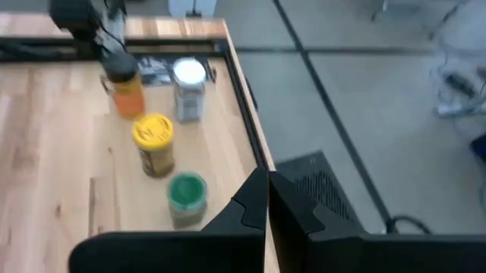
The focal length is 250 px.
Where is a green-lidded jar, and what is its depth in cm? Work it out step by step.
Location: (187, 189)
Endpoints: (169, 202), (206, 196)
Span in pixels = √((206 − 169)² + (202 − 196)²) = 37 px
True span ≈ 4.0 cm
Distance = focal length × true span / span in pixels = 250 × 4.0 / 37 = 27.0 cm
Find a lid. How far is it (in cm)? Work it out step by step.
Location: (153, 130)
Endpoints: (133, 133), (172, 129)
Span in pixels = √((172 − 133)² + (133 − 129)²) = 39 px
True span ≈ 4.6 cm
Distance = focal length × true span / span in pixels = 250 × 4.6 / 39 = 29.5 cm
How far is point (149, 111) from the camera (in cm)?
43.8
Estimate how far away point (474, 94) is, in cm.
231.0
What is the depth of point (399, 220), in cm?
144.4
